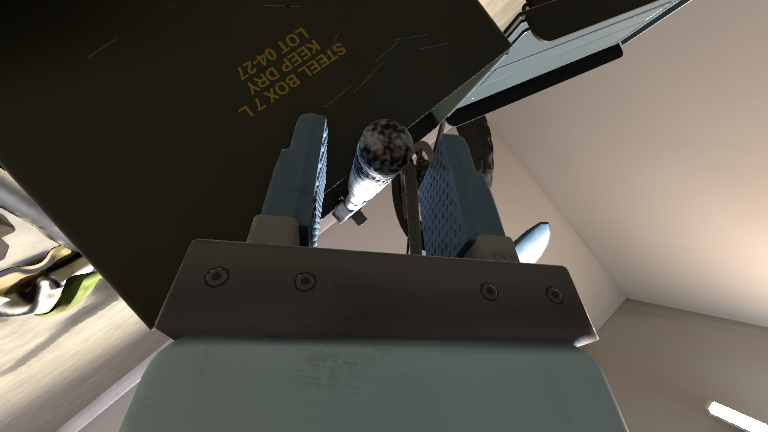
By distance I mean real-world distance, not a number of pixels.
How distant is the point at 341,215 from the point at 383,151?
207 millimetres

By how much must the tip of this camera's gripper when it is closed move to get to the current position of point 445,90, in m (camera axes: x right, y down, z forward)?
(0.041, -0.054, 0.051)

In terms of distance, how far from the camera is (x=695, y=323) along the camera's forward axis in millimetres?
2320

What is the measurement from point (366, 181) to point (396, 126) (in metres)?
0.031

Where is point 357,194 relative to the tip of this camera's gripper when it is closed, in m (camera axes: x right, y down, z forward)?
(-0.013, 0.013, 0.037)

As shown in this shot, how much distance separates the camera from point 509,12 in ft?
3.024

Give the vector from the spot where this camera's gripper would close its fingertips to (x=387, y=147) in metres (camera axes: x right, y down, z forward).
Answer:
(0.004, 0.002, -0.029)

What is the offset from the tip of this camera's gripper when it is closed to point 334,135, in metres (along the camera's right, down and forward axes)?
(-0.026, -0.021, 0.037)

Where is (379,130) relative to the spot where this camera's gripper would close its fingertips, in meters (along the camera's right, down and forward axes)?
(0.001, -0.004, -0.029)

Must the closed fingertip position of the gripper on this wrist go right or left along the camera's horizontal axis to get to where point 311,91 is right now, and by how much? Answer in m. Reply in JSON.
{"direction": "left", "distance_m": 0.040}

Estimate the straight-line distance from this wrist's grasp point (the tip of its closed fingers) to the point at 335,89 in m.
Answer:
0.068

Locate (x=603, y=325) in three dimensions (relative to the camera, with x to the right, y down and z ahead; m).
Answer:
(2.204, 1.100, 2.872)

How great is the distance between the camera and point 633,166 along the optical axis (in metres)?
1.985

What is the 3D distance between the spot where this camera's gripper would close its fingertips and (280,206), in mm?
60

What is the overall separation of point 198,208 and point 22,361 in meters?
0.779

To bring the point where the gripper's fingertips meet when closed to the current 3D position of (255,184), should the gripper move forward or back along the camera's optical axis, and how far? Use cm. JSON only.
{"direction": "forward", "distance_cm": 2.8}

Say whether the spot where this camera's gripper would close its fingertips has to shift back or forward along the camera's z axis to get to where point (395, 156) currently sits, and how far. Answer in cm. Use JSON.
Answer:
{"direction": "back", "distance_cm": 2.9}

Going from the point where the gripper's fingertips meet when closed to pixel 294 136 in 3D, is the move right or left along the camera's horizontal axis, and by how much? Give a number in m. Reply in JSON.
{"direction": "left", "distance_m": 0.029}

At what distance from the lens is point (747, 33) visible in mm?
1218

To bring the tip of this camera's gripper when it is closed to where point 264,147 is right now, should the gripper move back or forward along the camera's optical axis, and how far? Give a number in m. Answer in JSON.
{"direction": "forward", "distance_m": 0.030}
